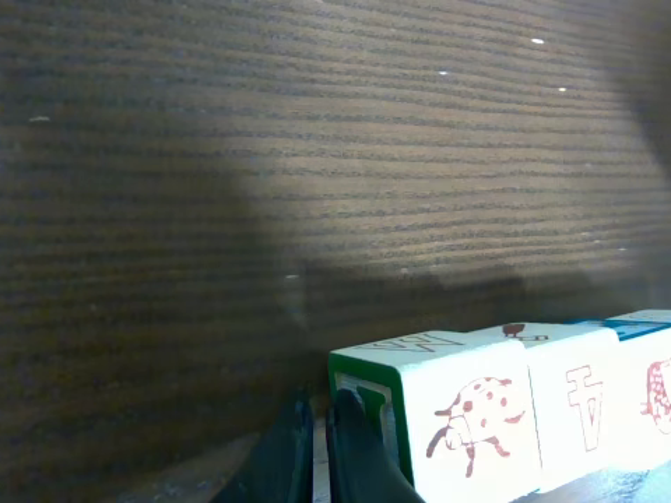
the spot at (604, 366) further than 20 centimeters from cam no
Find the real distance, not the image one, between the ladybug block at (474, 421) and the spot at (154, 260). 6.8 centimeters
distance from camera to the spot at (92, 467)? 8.0 centimeters
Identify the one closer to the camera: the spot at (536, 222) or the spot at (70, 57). the spot at (70, 57)
